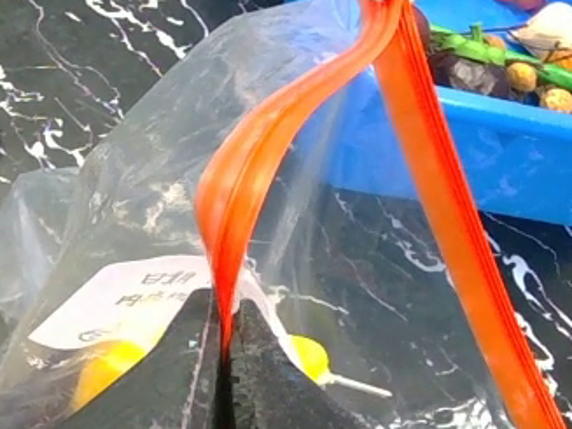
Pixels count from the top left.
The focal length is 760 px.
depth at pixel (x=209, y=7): 528 millimetres.
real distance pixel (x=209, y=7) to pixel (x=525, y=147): 238 millimetres.
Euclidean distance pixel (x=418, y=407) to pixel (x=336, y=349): 56 millimetres.
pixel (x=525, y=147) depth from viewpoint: 426 millimetres.
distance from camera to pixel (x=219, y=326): 126 millimetres.
